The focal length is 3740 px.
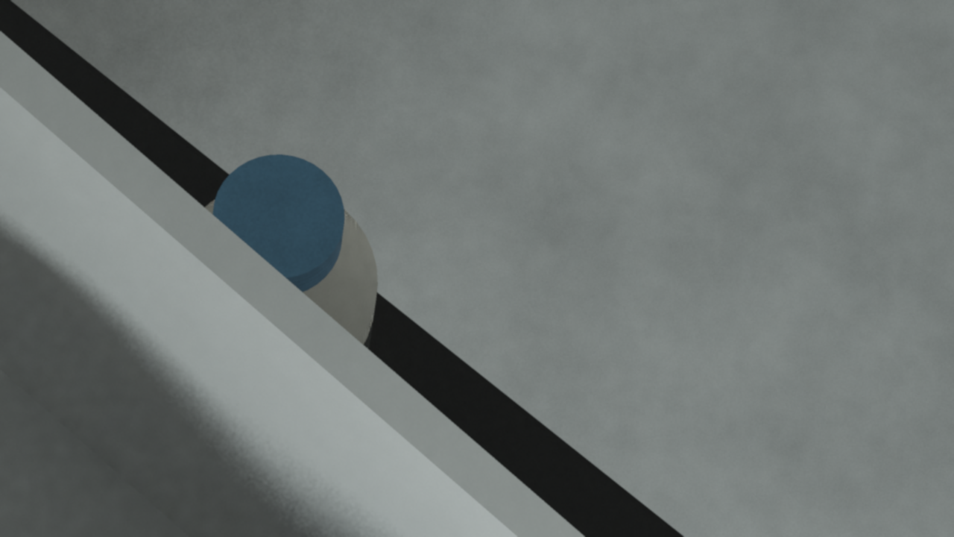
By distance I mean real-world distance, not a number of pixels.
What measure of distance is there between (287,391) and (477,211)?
1.016 meters

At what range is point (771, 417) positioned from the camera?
5.851 feet

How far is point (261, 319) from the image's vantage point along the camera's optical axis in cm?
76.6

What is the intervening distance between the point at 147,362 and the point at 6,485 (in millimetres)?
123

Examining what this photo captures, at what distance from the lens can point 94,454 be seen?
975 millimetres

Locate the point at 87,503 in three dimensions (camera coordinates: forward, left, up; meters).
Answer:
(0.971, 0.101, -0.061)

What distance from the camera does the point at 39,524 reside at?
96.8cm

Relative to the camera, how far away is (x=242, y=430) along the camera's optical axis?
0.846 metres

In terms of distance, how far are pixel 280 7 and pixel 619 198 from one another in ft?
0.627

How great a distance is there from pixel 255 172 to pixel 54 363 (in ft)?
0.344

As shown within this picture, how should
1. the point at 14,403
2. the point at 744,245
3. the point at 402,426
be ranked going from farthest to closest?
the point at 744,245, the point at 14,403, the point at 402,426

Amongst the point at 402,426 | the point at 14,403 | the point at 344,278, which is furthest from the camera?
the point at 14,403

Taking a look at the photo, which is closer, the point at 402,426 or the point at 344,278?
the point at 402,426

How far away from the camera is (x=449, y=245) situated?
180.0 centimetres

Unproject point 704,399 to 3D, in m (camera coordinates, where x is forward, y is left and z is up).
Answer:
(1.784, -0.109, -0.062)

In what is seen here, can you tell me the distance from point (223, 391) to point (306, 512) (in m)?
0.044

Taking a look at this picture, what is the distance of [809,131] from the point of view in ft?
6.018

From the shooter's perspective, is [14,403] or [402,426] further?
[14,403]

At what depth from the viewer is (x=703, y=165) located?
1.824 m

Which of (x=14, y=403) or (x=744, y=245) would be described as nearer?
(x=14, y=403)

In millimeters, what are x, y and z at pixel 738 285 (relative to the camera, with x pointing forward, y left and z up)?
(1805, -126, -8)

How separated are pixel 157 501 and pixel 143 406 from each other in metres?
0.073

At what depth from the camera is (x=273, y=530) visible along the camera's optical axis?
898 millimetres
